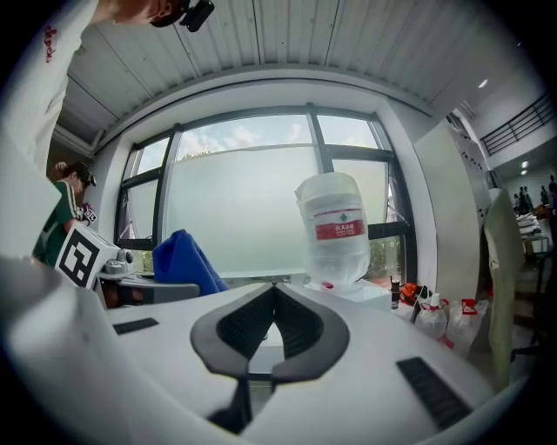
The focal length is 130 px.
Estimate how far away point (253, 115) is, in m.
1.281
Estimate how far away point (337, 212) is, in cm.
43.7
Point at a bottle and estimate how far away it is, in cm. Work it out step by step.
Location: (329, 200)
Endpoints: (306, 235), (367, 227)
Size in pixels = sqrt((367 - 306)^2 + (235 - 227)^2) = 62 px
True size: about 23.4 cm
Depth = focal length * true size / size in pixels = 130 * 23.4 / 62 = 49.1 cm
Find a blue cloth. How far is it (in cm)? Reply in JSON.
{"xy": [178, 260], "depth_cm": 14.7}
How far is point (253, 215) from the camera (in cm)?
114.6
